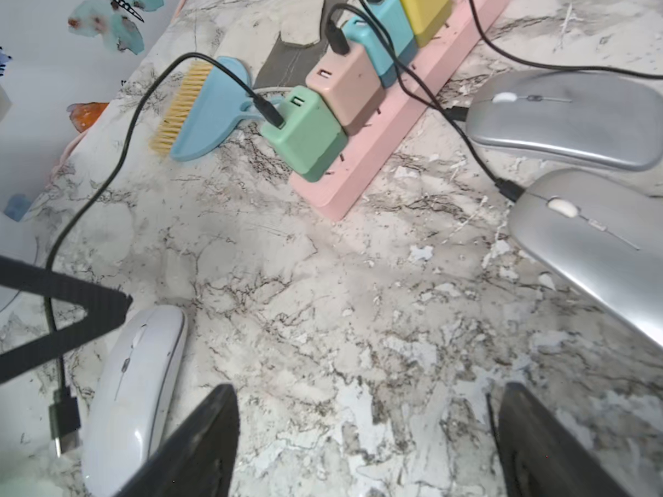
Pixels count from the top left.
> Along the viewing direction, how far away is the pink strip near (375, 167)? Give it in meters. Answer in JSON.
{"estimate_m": 0.268}
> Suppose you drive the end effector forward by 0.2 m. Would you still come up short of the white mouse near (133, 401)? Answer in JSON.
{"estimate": false}
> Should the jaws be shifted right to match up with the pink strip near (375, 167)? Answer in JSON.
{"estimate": true}
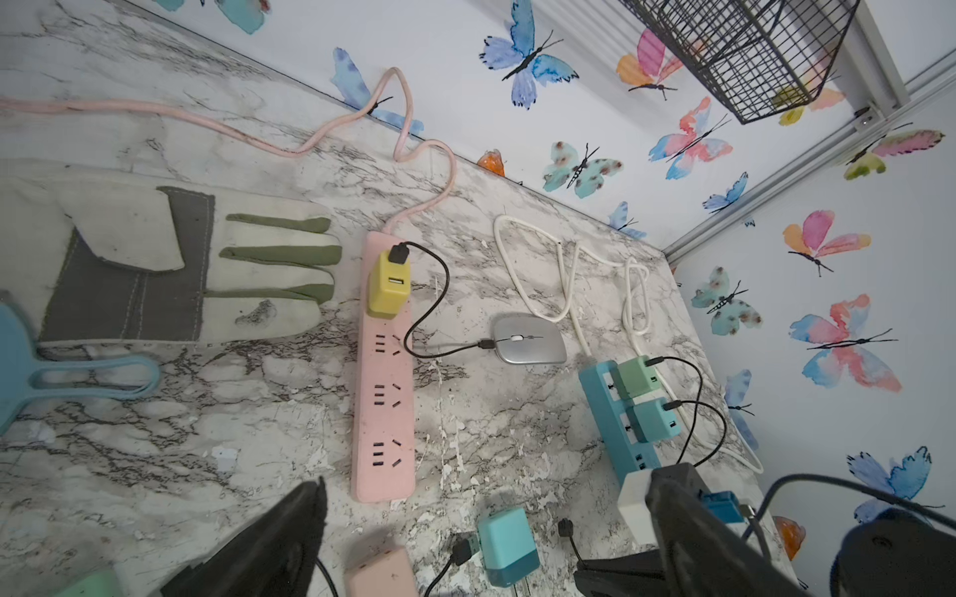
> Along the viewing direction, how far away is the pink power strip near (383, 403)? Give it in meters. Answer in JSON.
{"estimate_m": 0.271}
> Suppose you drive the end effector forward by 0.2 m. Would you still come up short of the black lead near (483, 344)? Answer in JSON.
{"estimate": true}
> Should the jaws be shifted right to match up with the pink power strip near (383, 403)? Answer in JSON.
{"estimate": false}
